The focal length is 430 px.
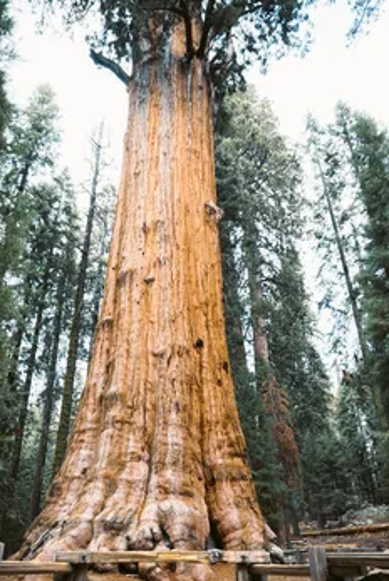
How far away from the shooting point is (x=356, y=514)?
20855mm

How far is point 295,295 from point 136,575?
40.5 ft

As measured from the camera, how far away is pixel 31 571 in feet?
13.6

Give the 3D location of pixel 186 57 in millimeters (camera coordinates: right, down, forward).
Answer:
(-230, -5976, 12748)

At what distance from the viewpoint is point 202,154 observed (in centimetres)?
1143

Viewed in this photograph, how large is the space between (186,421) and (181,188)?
537 cm

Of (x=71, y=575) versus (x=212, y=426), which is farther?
(x=212, y=426)

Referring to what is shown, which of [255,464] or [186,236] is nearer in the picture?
[186,236]

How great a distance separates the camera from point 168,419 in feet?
23.8

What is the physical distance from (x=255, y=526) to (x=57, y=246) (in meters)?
18.4

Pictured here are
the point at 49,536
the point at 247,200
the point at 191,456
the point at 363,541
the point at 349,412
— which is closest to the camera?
the point at 49,536

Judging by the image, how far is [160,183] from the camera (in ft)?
34.1

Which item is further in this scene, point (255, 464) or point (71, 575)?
point (255, 464)

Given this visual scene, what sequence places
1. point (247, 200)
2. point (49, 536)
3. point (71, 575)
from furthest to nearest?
point (247, 200) > point (49, 536) > point (71, 575)

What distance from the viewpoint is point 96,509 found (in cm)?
615

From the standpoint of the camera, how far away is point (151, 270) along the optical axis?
30.0ft

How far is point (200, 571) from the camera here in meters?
5.68

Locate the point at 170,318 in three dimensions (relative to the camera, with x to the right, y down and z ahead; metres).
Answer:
(-0.48, 0.61, 8.43)

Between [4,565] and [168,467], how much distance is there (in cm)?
318

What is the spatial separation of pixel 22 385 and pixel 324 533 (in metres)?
14.8

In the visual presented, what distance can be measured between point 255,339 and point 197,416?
8.20 metres

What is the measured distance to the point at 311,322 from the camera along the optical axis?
17.5m

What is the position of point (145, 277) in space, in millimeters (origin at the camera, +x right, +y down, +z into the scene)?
(-1031, -208, 9105)
